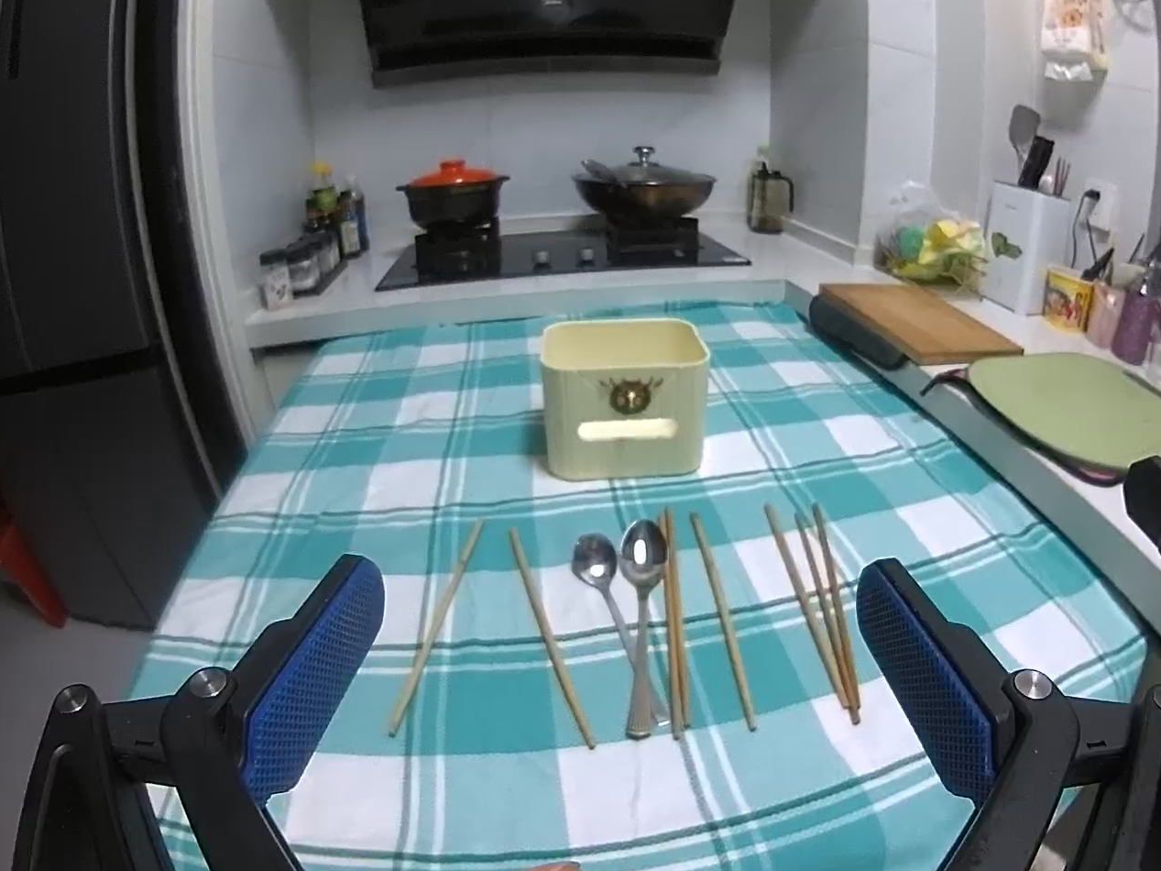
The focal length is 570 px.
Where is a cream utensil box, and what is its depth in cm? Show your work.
Location: (623, 387)
Opposite edges: (544, 402), (706, 393)
Span in the image = √((706 - 544)² + (402 - 393)²) = 162 px
True span ≈ 15.3 cm
Distance = focal length · true span / span in the image = 570 · 15.3 / 162 = 53.8 cm
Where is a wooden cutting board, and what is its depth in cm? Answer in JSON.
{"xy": [919, 321], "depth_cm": 75.3}
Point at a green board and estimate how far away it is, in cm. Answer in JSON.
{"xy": [1087, 408], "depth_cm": 52.4}
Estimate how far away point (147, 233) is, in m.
0.681
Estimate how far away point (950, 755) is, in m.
0.064
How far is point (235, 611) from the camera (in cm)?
37.6
